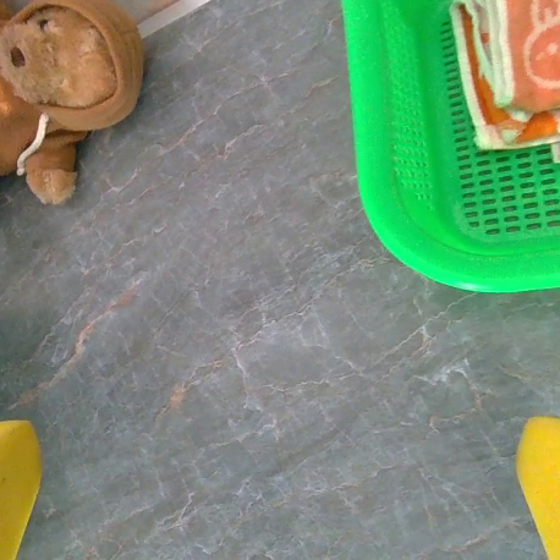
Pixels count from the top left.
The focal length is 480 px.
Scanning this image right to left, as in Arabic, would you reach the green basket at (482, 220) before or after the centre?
before
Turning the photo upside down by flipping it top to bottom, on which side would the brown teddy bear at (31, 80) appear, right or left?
left
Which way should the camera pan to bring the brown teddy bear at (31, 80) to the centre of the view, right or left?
left
